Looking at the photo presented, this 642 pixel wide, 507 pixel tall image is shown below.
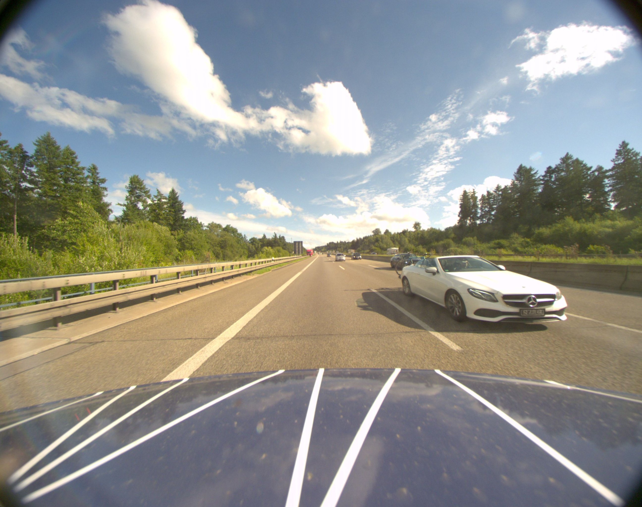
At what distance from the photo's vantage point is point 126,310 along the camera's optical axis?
22.1 feet

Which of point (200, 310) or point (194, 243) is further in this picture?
point (194, 243)

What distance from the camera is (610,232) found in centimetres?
5181

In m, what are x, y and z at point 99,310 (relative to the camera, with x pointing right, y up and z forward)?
(-5.14, -1.26, 5.20)

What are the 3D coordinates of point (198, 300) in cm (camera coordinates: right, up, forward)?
(-467, -167, 850)

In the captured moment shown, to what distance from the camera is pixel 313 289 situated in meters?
10.7

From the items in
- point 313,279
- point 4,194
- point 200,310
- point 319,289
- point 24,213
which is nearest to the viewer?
point 200,310

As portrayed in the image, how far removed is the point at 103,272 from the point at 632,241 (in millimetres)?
79404

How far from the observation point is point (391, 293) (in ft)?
29.8

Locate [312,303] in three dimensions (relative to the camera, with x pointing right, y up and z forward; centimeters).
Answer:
(-30, -157, 741)

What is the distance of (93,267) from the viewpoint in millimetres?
12450

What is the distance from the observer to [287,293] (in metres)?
9.65

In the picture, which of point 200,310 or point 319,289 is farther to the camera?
point 319,289

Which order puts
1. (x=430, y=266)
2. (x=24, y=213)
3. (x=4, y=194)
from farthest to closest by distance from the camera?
(x=24, y=213) → (x=4, y=194) → (x=430, y=266)

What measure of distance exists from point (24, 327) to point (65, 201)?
5928 centimetres

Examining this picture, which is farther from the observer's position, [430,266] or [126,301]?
[430,266]

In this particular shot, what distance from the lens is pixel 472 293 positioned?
573 centimetres

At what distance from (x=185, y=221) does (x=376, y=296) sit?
275 feet

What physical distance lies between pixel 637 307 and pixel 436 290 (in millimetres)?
5654

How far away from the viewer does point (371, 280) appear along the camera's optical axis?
519 inches

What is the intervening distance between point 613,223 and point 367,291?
267ft

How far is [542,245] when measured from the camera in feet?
188

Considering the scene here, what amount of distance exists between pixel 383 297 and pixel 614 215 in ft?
368
